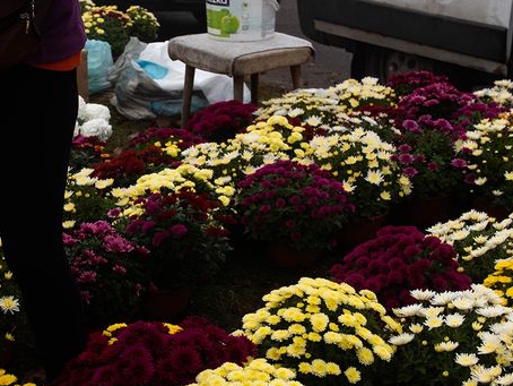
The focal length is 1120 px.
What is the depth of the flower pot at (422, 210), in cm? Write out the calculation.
Edge pixels: (394, 210), (458, 209)
Actual size ≈ 28.6 cm
Size in pixels = √((458 − 394)² + (210 − 209)²) = 64 px
Distance = focal length × actual size / size in pixels = 1120 × 28.6 / 64 = 500.5 cm
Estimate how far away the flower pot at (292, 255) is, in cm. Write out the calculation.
Edge pixels: (267, 252), (322, 261)
Actual size ≈ 22.3 cm
Size in pixels = √((322 − 267)² + (261 − 252)²) = 56 px
Distance = focal length × actual size / size in pixels = 1120 × 22.3 / 56 = 446.0 cm
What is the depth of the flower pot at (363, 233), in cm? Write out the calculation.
Edge pixels: (338, 244), (384, 215)
Actual size ≈ 23.0 cm
Size in pixels = √((384 − 338)² + (244 − 215)²) = 54 px
Distance = focal length × actual size / size in pixels = 1120 × 23.0 / 54 = 477.0 cm
